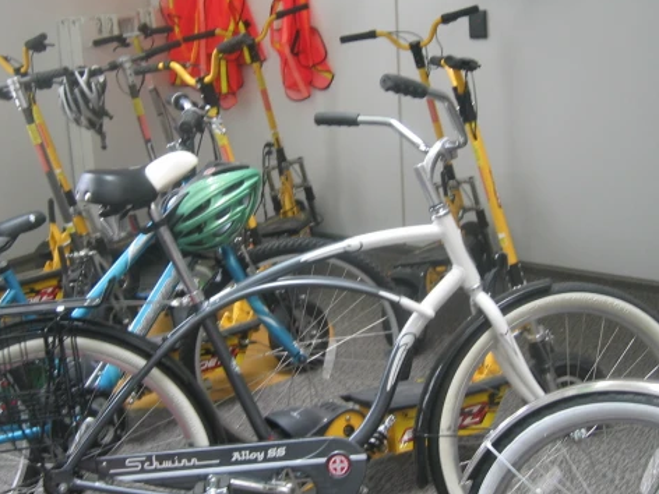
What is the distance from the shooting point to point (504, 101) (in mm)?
4070

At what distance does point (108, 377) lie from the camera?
221cm

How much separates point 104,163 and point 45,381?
8.90 feet

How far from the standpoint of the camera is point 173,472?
217 centimetres

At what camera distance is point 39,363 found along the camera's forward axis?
7.06ft

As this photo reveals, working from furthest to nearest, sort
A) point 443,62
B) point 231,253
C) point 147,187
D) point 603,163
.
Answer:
point 603,163, point 443,62, point 231,253, point 147,187

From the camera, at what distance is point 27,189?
464cm

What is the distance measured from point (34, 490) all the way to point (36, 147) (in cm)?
170

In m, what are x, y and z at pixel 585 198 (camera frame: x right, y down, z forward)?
(0.98, -0.18, 3.97)

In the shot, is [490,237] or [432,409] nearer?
[432,409]

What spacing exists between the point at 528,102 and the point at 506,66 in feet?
0.55

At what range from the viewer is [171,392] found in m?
2.17

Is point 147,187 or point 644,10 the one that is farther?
point 644,10

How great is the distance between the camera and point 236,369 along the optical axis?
2.34 meters

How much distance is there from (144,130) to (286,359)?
1.61 m

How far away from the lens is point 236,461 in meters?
2.18

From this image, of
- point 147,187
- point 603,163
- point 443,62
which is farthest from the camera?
point 603,163

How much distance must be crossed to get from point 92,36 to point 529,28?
1.98m

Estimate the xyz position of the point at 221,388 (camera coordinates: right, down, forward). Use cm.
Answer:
(-30, 39, 291)

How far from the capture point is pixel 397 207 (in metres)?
4.53

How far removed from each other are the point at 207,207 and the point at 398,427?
26.9 inches

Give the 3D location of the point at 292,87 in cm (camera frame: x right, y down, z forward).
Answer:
(-16, -70, 458)
